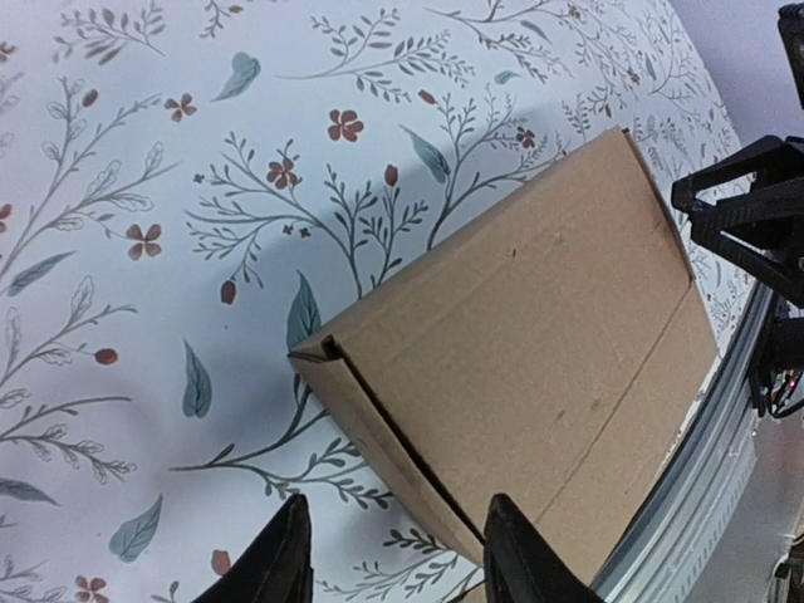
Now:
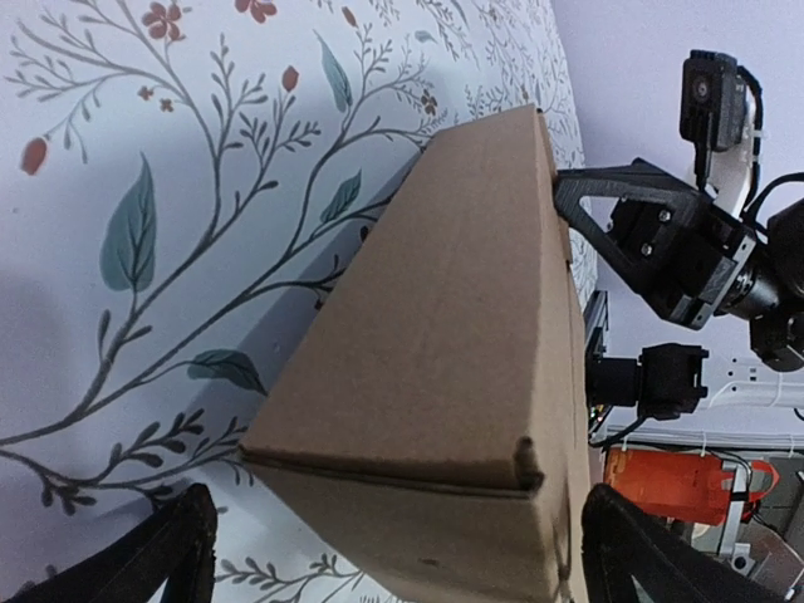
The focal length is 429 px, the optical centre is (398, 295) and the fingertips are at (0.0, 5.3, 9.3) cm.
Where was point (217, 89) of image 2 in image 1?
[337, 207]
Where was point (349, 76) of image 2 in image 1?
[441, 149]
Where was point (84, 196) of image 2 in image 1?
[267, 308]
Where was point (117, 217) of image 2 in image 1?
[292, 315]
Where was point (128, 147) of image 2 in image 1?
[288, 269]
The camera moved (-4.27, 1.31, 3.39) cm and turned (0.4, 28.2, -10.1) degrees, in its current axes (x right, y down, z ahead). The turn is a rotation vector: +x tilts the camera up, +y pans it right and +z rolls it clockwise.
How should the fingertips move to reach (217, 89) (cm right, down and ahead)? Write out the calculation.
In image 1: (337, 207)
Lens distortion: too large to triangulate
Depth ≈ 10.2 cm
Right of the camera ≈ -5.0 cm
Down from the camera ≈ -5.7 cm
From the fingertips = (right, down, depth) − fingertips = (-5.0, -5.7, 10.2) − (0.0, 5.3, 9.3) = (-5.0, -11.0, 0.9) cm
Between the fingers? no
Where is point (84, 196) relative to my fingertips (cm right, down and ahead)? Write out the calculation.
In image 1: (267, 308)
Lens distortion: too large to triangulate
Depth ≈ 7.5 cm
Right of the camera ≈ -6.9 cm
Down from the camera ≈ -2.2 cm
From the fingertips = (right, down, depth) − fingertips = (-6.9, -2.2, 7.5) − (0.0, 5.3, 9.3) = (-6.9, -7.5, -1.8) cm
Between the fingers? no
